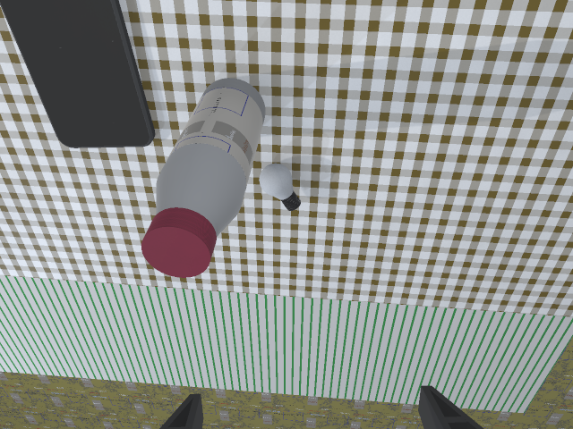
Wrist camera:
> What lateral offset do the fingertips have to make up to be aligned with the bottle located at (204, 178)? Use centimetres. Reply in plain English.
For the fingers to line up with the bottle located at (204, 178), the hand should shift 4.4 cm left.
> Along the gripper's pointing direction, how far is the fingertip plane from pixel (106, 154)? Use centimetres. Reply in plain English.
Along where the gripper points, the separation between its tips and pixel (106, 154) is 21.4 cm.
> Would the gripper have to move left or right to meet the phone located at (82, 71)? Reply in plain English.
Aligning the TCP with the phone located at (82, 71) requires a shift to the left.
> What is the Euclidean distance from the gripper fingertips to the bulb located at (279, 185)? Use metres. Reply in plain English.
The bulb located at (279, 185) lies roughly 0.181 m from the fingertips.
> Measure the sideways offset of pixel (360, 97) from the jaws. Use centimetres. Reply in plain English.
The lateral move that lines the hand up with pixel (360, 97) is 4.4 cm right.
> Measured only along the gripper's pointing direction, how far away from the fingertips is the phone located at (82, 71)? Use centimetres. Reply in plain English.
Only counting the approach direction, the phone located at (82, 71) is forward of the fingertip plane by 18.7 cm.
